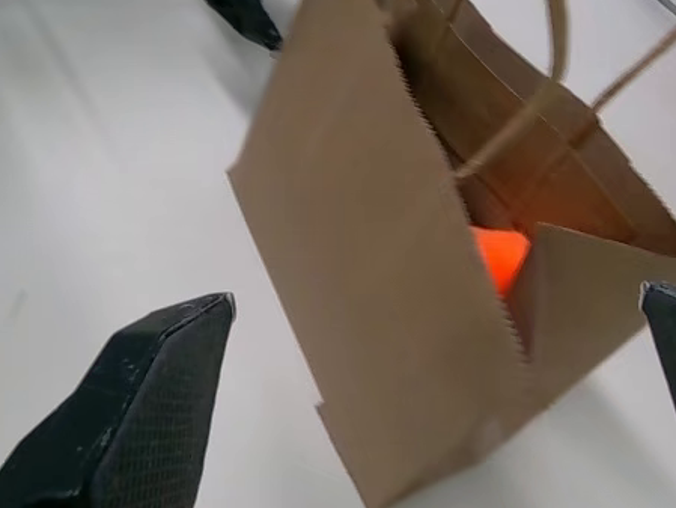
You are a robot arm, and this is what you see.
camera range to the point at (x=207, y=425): 0.091 m.
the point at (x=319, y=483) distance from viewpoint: 0.258 m.
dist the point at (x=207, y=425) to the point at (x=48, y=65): 0.331 m.
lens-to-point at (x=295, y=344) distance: 0.290 m.
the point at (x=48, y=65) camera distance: 0.355 m.
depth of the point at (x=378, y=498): 0.247 m.
